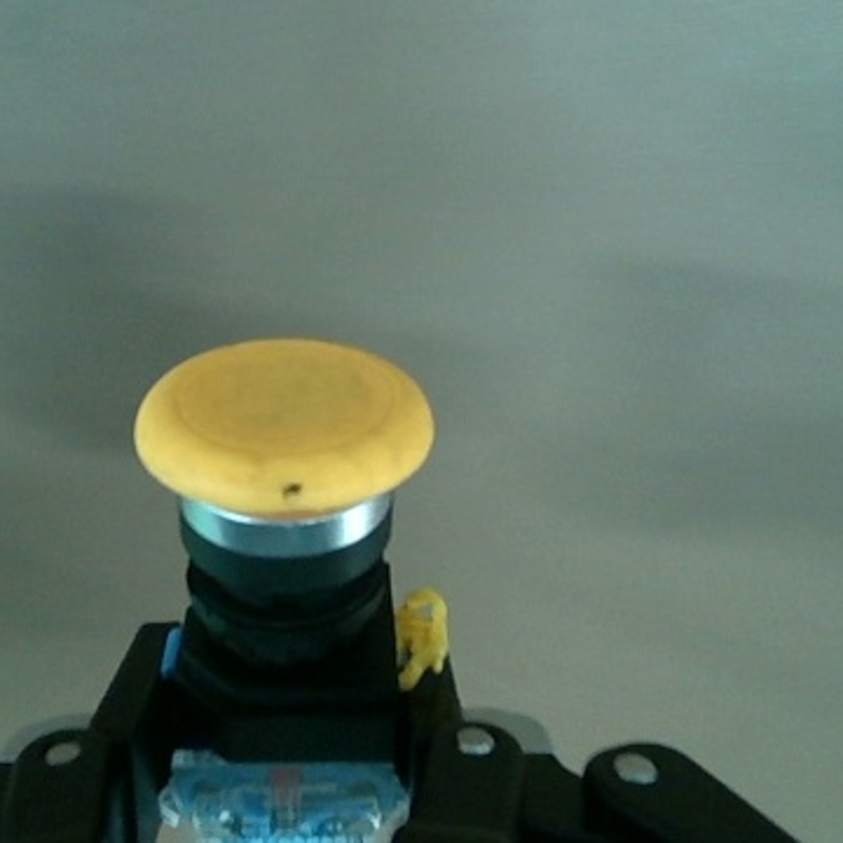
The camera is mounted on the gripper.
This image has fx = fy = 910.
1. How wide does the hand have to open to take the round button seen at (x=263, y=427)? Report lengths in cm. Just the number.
4.3
